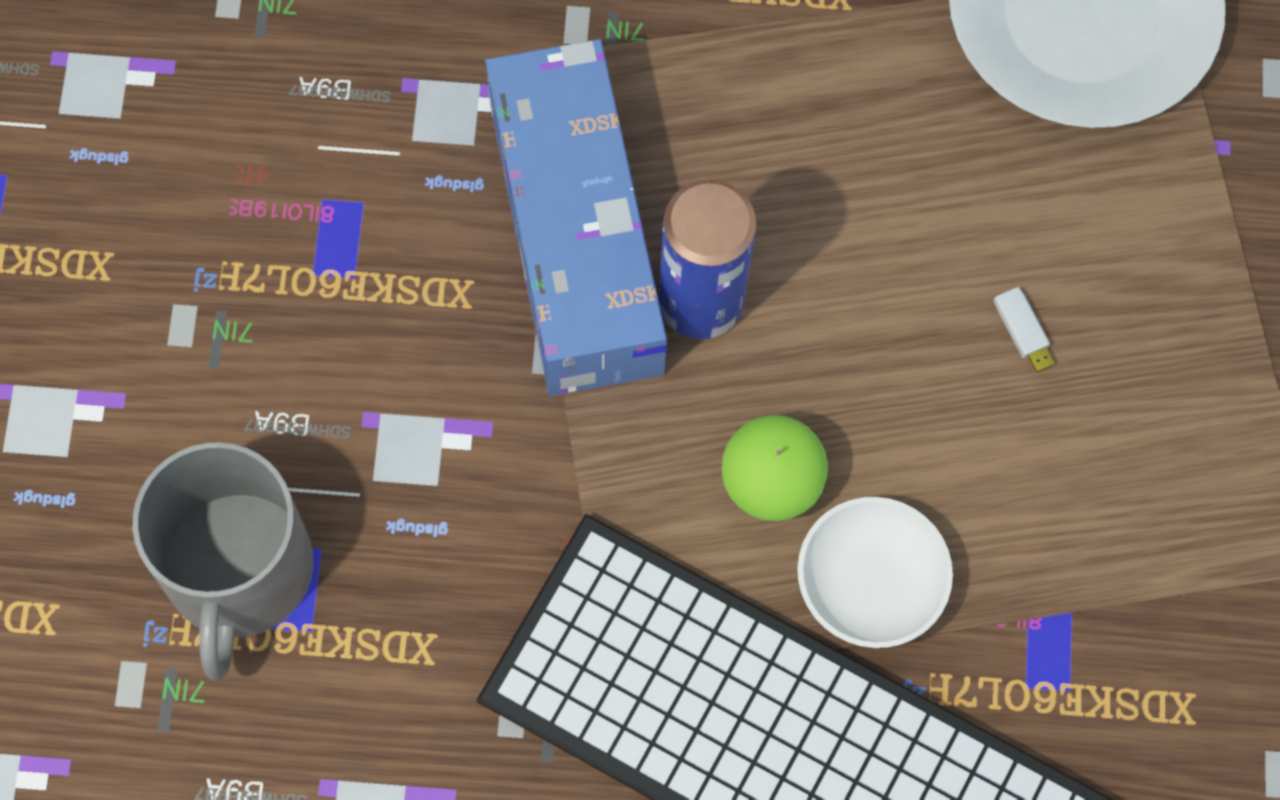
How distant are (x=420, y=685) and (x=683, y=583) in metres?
0.167

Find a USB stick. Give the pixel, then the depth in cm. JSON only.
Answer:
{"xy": [1024, 328], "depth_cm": 151.1}

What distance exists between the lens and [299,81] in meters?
1.568

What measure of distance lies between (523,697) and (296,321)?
28.2cm

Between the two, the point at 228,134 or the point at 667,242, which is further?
the point at 228,134

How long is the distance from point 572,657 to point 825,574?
16.1 centimetres

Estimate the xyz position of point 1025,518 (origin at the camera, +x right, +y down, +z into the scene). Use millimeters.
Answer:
(235, 72, 1483)

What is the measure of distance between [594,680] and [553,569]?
0.073 metres

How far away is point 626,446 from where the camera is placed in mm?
1493

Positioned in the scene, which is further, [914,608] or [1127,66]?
[1127,66]

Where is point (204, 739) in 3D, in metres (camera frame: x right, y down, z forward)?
(-0.256, 0.200, 1.435)

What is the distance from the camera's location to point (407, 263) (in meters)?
1.530

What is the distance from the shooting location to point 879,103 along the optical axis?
1568 millimetres

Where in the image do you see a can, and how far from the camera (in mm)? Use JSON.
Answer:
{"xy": [705, 258], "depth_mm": 1389}

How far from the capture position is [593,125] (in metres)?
1.486

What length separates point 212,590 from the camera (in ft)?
4.786

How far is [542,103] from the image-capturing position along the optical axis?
4.888 feet

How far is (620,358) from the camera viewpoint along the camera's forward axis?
4.791 ft
